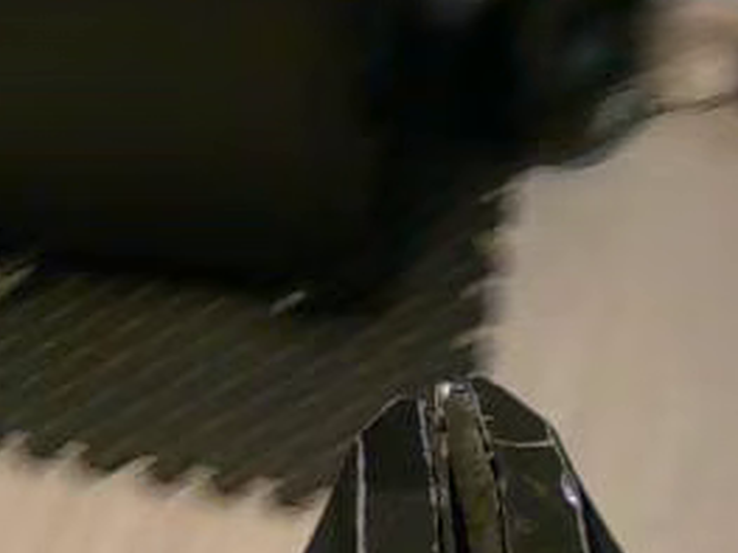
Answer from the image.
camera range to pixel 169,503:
35.2 in
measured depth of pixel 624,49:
38.9 in
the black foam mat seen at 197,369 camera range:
37.2 in
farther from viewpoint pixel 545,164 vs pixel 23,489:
Pixel 545,164
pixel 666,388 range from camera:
36.1 in
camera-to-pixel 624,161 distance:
41.4 in
